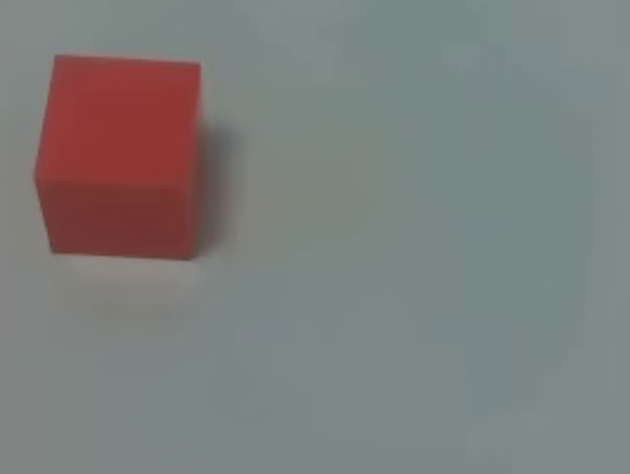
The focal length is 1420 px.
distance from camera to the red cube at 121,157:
38 cm
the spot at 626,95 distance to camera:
43 cm
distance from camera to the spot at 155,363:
38 cm
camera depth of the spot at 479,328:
39 cm
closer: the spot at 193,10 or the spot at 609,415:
the spot at 609,415
